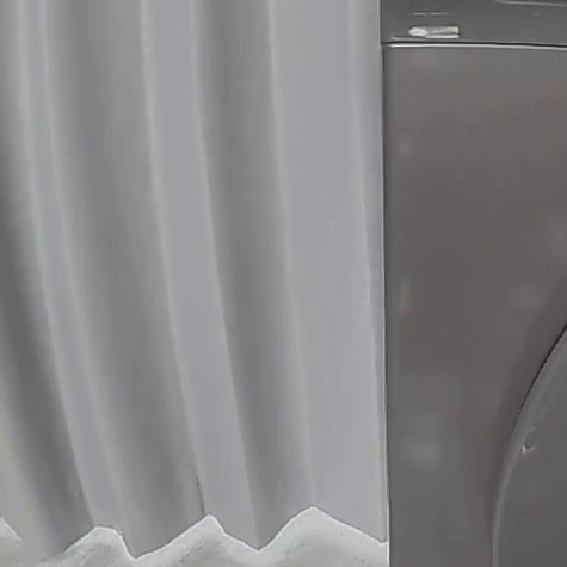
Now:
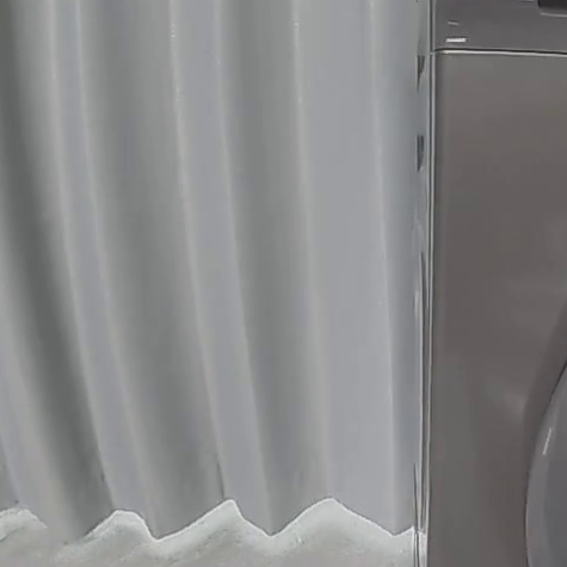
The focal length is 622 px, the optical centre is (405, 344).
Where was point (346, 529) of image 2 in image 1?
[333, 539]
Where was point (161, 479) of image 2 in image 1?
[138, 495]
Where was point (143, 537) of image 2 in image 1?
[122, 554]
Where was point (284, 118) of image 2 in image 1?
[260, 120]
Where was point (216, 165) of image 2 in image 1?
[191, 169]
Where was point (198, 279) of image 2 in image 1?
[175, 286]
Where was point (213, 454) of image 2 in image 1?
[191, 468]
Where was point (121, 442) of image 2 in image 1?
[100, 452]
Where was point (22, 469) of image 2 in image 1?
out of view
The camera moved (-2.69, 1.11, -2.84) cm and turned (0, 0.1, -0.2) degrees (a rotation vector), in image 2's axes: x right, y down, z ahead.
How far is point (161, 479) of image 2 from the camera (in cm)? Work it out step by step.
In image 1: (138, 495)
Lens distortion: too large to triangulate
Depth by eye ≈ 97.2 cm
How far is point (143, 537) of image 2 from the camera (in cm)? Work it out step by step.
In image 1: (122, 554)
Lens distortion: too large to triangulate
Depth by eye ≈ 102.0 cm
